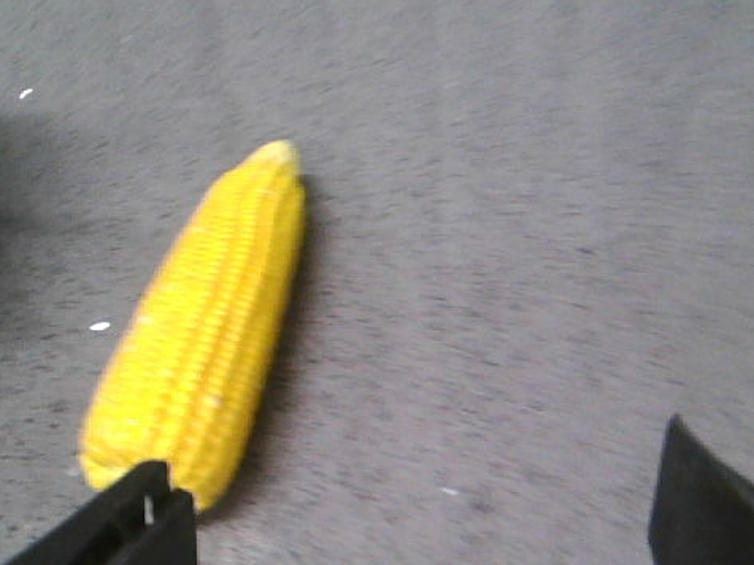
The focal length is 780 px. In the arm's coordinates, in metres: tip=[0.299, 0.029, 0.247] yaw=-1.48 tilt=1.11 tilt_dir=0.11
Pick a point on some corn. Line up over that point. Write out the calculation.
Corn: pixel (202, 354)
Where the gripper would land: below the image
Offset right in the image ≈ -0.076 m
Offset up in the image ≈ 0.108 m
Image right, in the arm's axes = (cos(yaw), sin(yaw)) = (cos(-1.48), sin(-1.48)) = (0.091, -0.996)
Image up, in the arm's axes = (-sin(yaw), cos(yaw)) = (0.996, 0.091)
Move = offset right × image right + offset up × image up = -0.076 × (0.091, -0.996) + 0.108 × (0.996, 0.091) = (0.101, 0.086) m
New position = tip + move = (0.299, 0.029) + (0.101, 0.086) = (0.400, 0.115) m
Length of the move = √(0.101² + 0.086²) = 0.133 m
Already lined up (within 0.02 m)? 0.133 ≥ 0.02, so no
